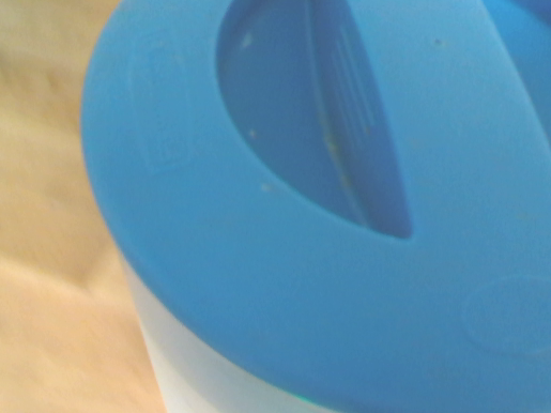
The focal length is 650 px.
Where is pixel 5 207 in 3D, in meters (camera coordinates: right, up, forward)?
(-0.177, 0.000, 0.429)

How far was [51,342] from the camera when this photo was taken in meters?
0.40

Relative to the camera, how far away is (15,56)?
47.4 cm

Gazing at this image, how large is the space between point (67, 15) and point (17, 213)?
0.16m

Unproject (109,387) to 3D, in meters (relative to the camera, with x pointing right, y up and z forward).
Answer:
(-0.101, -0.111, 0.396)

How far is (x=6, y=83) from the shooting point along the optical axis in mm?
464

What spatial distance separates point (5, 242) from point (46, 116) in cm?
9.5

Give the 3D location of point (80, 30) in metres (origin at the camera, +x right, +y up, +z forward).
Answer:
(-0.144, 0.131, 0.487)

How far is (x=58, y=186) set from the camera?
0.44 meters

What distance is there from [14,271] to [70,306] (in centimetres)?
4.3

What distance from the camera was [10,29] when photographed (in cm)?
48.3

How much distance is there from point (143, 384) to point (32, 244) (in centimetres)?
11.7

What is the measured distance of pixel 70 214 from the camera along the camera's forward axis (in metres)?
0.43

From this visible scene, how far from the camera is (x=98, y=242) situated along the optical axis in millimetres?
426

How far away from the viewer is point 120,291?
1.359 feet

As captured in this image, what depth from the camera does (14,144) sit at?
0.45 m
